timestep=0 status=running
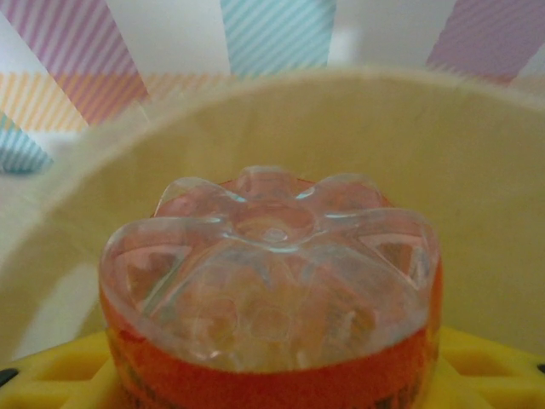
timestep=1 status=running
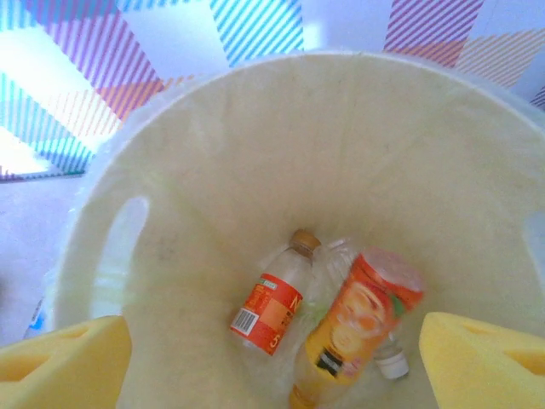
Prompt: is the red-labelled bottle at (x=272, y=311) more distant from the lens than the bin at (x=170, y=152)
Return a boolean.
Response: True

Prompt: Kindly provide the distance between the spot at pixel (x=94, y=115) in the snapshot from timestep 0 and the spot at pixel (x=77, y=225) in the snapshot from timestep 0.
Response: 30.6 cm.

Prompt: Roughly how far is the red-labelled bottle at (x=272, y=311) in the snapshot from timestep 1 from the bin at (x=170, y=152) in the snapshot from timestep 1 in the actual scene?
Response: 22.3 cm.

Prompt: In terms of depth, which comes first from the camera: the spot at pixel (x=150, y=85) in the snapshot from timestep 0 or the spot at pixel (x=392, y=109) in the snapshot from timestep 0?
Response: The spot at pixel (x=392, y=109) in the snapshot from timestep 0.

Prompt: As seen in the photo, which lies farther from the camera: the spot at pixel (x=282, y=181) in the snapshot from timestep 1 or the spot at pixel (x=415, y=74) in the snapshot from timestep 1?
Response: The spot at pixel (x=282, y=181) in the snapshot from timestep 1.

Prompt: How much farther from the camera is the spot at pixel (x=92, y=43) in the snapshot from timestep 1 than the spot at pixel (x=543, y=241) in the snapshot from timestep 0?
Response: 19.8 cm.

